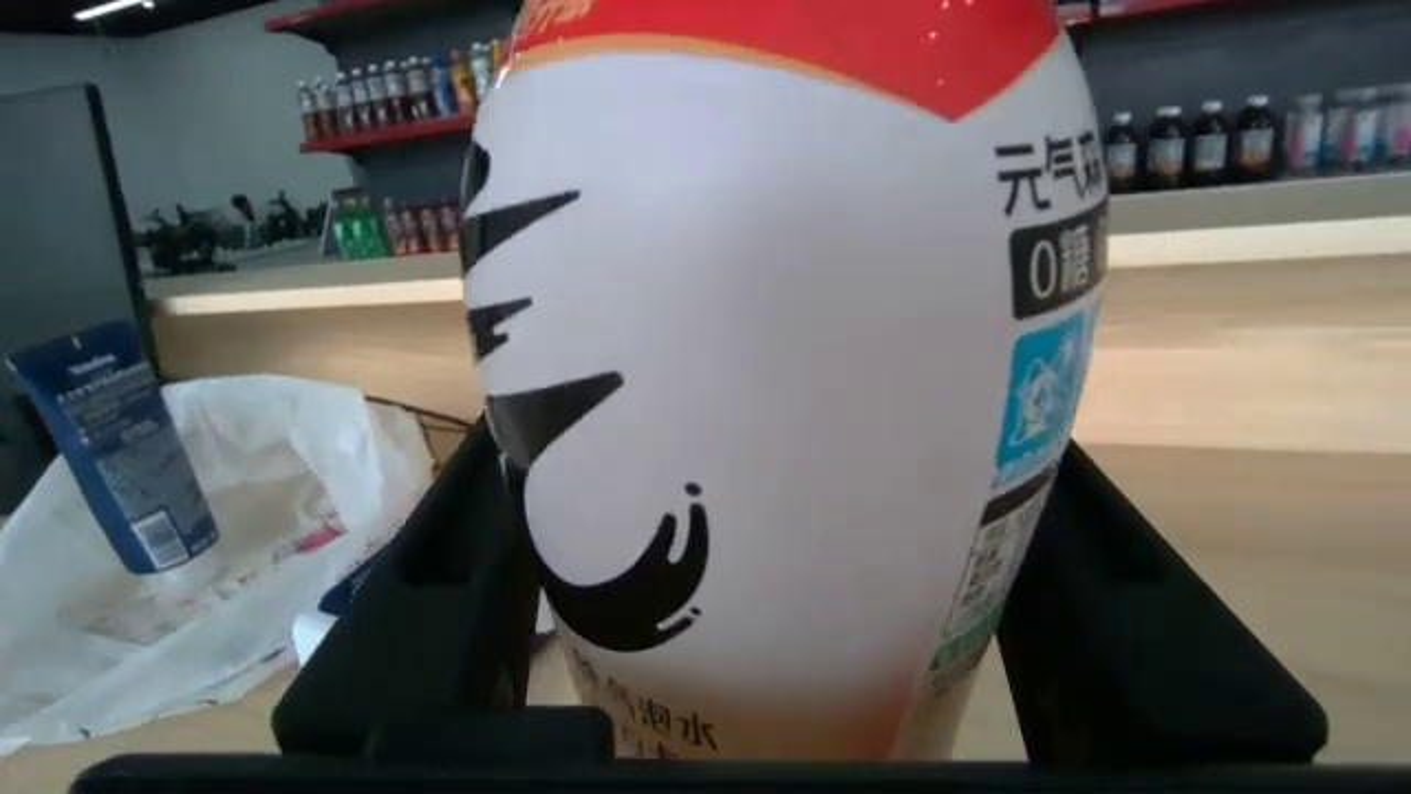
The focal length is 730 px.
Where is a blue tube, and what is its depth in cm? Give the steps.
Pixel: (84, 373)
Opposite edges: (68, 337), (166, 570)
Apparent size = √((166 - 68)² + (570 - 337)²) = 253 px
True size ≈ 17.8 cm
Depth = focal length × true size / apparent size = 730 × 17.8 / 253 = 51.4 cm
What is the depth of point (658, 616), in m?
0.076
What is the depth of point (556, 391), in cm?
7.0
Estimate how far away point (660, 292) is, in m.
0.062
